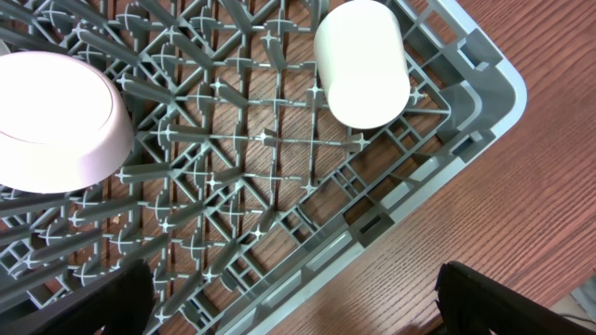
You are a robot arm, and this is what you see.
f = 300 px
Query: How far should I advance the hand so its fingertips are level with the white cup at <67, 135>?
Result: approximately 14.4 centimetres
Query: The white cup at <67, 135>, relative to the gripper: left side or right side?
Result: left
